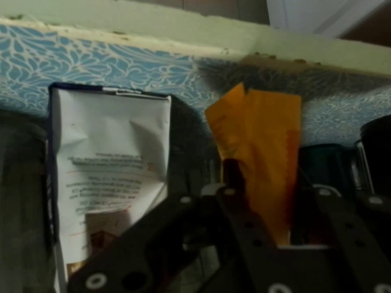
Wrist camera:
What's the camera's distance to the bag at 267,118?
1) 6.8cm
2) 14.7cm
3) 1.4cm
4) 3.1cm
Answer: 2
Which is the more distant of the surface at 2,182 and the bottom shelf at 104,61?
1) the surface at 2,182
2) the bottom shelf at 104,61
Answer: 1
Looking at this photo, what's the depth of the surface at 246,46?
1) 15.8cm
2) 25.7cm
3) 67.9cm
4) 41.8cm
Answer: 1
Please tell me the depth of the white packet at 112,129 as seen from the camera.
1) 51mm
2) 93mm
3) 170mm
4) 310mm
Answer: 3
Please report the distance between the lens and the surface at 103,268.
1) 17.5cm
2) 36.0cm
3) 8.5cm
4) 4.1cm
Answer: 3
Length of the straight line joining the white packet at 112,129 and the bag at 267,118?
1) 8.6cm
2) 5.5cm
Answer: 1
